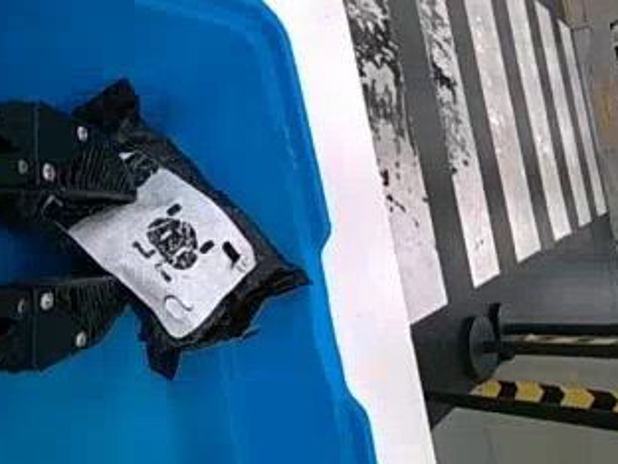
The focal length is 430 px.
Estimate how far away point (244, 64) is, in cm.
21.0
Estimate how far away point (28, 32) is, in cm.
16.1
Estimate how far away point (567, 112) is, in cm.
436.4
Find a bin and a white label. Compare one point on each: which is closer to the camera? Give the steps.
Bin: at (256, 413), depth ≈ 22.7 cm
White label: at (165, 240), depth ≈ 18.4 cm
Depths: 18.4 < 22.7
Answer: white label
